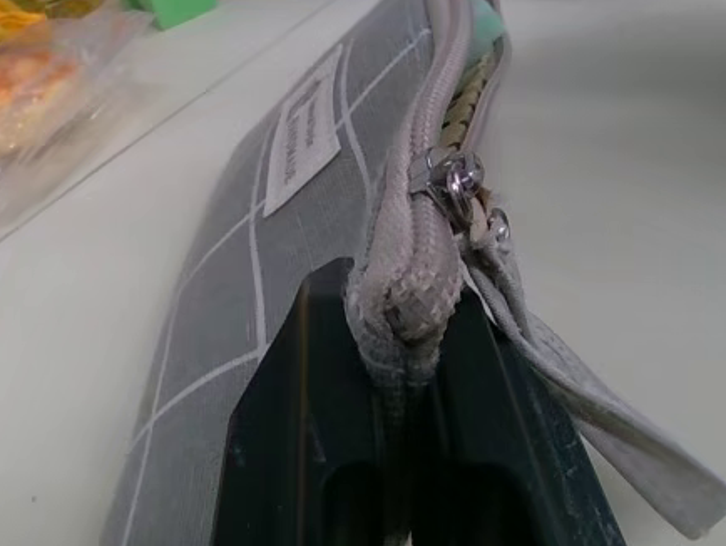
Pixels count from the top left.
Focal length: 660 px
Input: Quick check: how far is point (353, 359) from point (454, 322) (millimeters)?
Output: around 12 mm
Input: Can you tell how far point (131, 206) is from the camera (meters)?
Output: around 0.275 m
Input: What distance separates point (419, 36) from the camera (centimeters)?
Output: around 14.6 cm
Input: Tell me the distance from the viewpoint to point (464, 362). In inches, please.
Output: around 2.6 in
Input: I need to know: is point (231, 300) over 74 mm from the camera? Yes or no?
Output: yes
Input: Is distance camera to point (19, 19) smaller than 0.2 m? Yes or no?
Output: no
